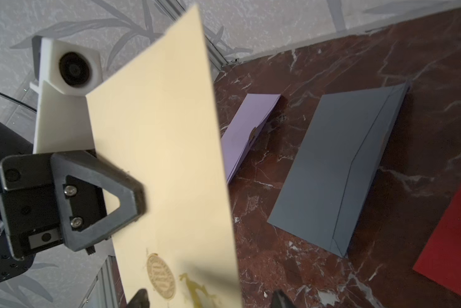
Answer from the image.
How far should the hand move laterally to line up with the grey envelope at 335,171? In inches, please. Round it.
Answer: 7in right
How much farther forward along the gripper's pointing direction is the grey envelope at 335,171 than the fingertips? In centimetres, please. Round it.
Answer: 20cm
